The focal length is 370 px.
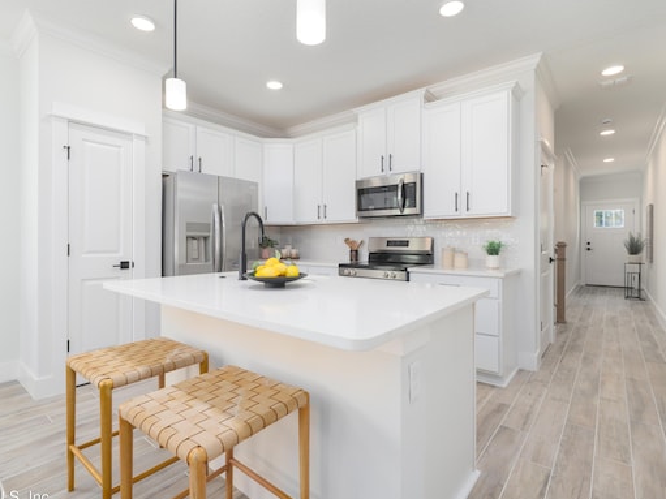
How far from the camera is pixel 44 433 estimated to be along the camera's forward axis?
2143 millimetres

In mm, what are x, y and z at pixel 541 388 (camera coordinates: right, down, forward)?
(1596, 1070, 2908)

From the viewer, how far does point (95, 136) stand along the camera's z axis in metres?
2.88

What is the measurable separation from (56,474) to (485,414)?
96.2 inches

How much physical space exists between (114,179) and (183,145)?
87cm

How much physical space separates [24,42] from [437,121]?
3.42 m

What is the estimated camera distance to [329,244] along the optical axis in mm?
4820

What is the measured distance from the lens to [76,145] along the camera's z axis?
109 inches

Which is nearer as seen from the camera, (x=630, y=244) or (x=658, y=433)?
(x=658, y=433)

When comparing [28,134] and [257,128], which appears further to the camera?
[257,128]

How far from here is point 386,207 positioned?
3.77 meters

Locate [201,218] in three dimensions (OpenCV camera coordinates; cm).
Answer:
(-128, -30, 354)

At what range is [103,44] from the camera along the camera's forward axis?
2865 mm

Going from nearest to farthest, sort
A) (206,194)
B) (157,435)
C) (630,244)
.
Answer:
(157,435) → (206,194) → (630,244)

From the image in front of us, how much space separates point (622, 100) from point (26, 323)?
20.5 feet

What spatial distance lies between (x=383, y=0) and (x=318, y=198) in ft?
7.64

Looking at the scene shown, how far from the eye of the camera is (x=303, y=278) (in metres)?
1.86

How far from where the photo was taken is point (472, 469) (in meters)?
1.78

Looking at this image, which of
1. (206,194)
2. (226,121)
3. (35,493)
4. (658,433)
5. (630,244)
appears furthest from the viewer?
(630,244)

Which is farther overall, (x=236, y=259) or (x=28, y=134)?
(x=236, y=259)

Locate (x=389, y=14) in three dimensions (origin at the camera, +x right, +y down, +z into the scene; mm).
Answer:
(386, -1634, 2562)

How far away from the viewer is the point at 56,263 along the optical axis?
268 cm

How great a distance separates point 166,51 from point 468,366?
326 centimetres
